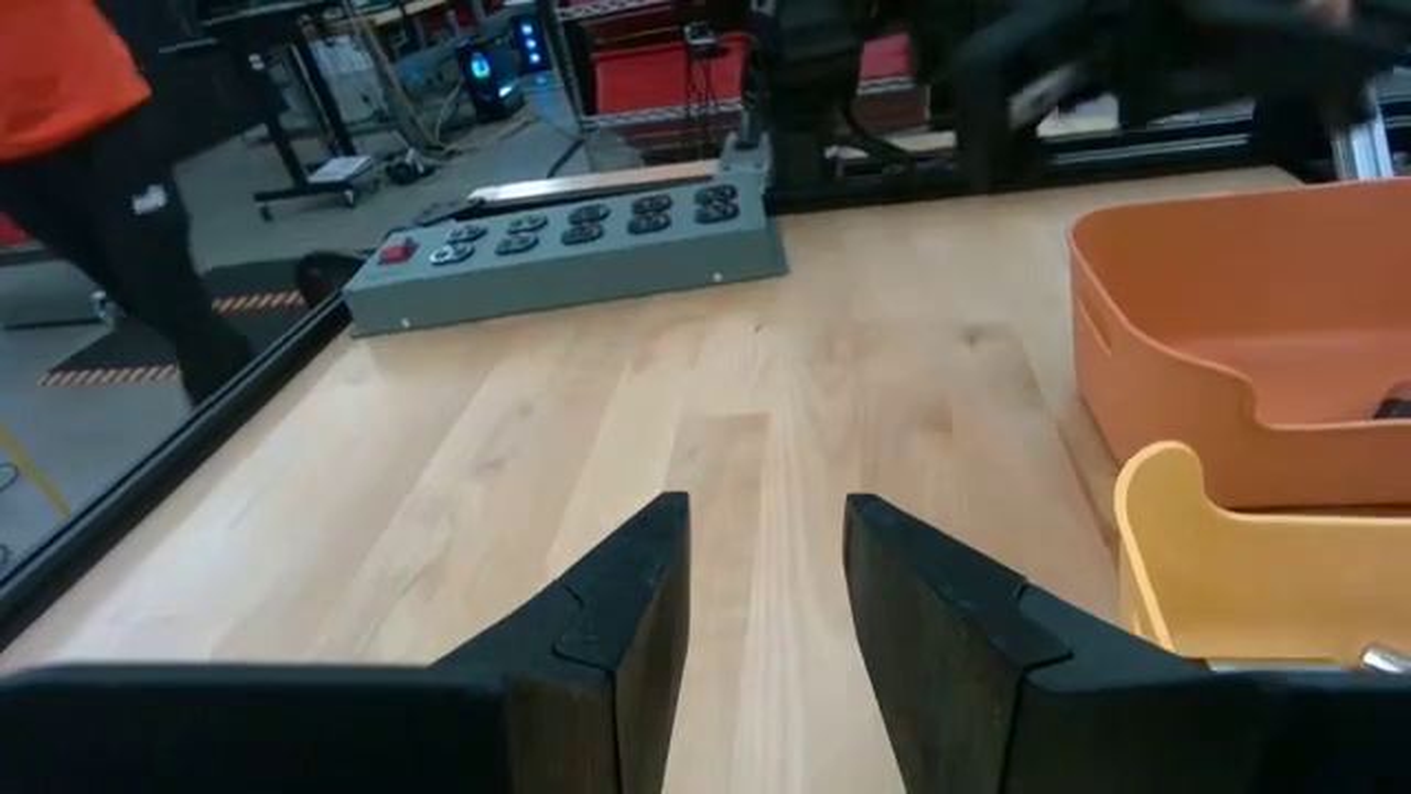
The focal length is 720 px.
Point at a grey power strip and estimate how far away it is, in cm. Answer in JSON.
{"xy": [653, 241], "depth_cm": 52.3}
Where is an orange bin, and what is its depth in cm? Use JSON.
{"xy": [1242, 290], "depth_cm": 35.9}
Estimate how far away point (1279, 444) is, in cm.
25.0
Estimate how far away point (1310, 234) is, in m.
0.34
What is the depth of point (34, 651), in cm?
33.5
